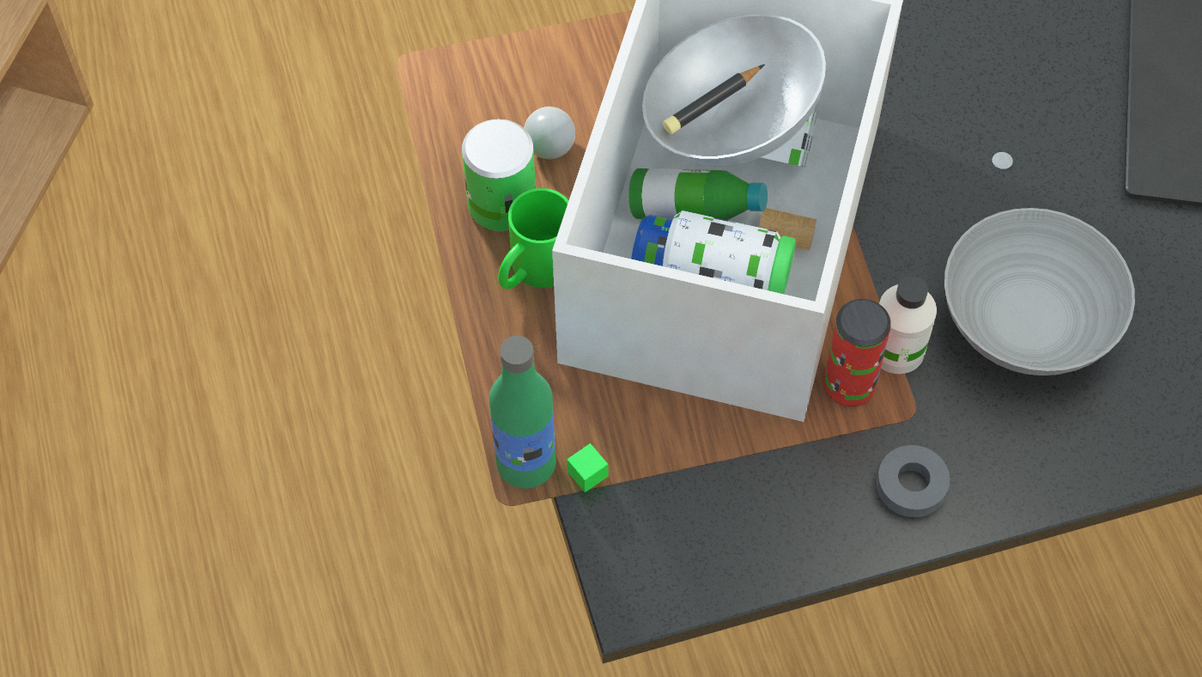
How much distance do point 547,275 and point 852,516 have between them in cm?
40.4

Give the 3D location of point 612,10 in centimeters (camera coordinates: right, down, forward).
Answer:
(1.9, -54.4, 333.2)

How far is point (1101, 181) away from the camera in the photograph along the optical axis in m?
2.18

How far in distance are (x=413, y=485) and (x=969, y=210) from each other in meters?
1.06

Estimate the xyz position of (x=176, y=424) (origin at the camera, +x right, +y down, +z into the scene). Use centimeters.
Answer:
(-62.6, 12.7, 295.8)

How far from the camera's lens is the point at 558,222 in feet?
6.94

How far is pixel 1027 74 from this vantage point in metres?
2.25

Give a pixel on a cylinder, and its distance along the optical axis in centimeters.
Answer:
(790, 226), 211.2 centimeters

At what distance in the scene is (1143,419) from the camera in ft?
6.69

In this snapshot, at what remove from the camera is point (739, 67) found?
2088 mm

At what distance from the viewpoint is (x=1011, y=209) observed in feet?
7.10

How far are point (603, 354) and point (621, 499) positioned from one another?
149mm

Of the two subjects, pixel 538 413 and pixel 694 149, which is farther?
pixel 694 149

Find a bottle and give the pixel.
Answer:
[907,324]

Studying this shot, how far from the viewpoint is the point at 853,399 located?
203.0 centimetres

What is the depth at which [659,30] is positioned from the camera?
2160 millimetres

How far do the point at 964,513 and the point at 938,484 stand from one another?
0.04 meters

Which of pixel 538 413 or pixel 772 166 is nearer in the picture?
pixel 538 413
